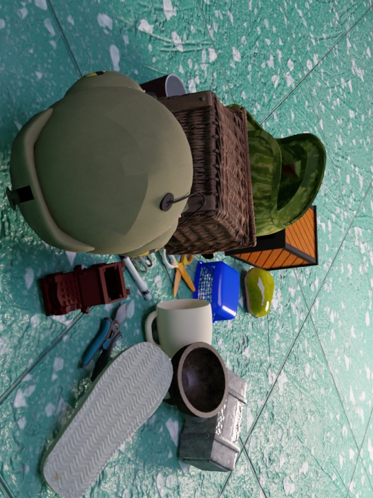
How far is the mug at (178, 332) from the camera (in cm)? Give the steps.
Edges: (144, 328), (212, 328)
Physical size across the view ≈ 12.0 cm
Size in pixels = 212 − 144 = 68 px
Focal length ≈ 630 px
Distance = focal length × physical size / size in pixels = 630 × 12.0 / 68 = 111.2 cm
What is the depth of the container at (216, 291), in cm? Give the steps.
Edges: (215, 261), (215, 321)
Physical size across the view ≈ 12.0 cm
Size in pixels = 321 − 261 = 60 px
Distance = focal length × physical size / size in pixels = 630 × 12.0 / 60 = 126.0 cm
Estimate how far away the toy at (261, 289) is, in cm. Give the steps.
Edges: (258, 267), (258, 318)
Physical size across the view ≈ 11.2 cm
Size in pixels = 318 − 267 = 51 px
Distance = focal length × physical size / size in pixels = 630 × 11.2 / 51 = 138.4 cm
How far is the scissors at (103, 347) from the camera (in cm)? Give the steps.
Edges: (126, 311), (90, 378)
Physical size across the view ≈ 12.0 cm
Size in pixels = √((126 − 90)² + (378 − 311)²) = 76 px
Distance = focal length × physical size / size in pixels = 630 × 12.0 / 76 = 99.5 cm
